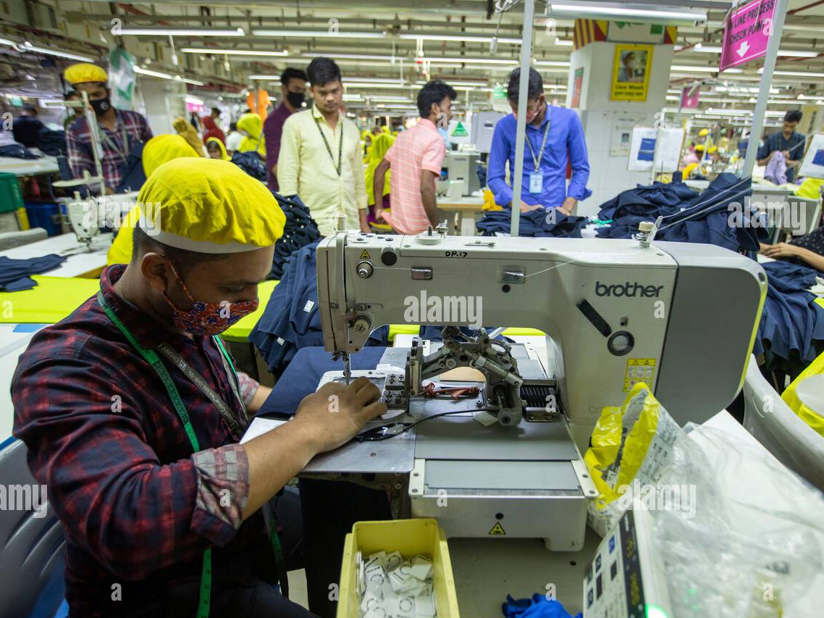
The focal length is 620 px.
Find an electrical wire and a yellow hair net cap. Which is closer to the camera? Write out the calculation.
Electrical wire: pixel (405, 426), depth ≈ 125.1 cm
Yellow hair net cap: pixel (208, 208), depth ≈ 100.3 cm
Depths: 100.3 < 125.1
Answer: yellow hair net cap
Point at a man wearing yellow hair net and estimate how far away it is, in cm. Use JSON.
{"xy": [174, 418], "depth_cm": 109.0}
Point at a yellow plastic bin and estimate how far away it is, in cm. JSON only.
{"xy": [408, 548], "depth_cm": 105.6}
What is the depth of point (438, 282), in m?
1.22
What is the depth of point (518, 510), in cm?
105.3
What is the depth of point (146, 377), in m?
1.07
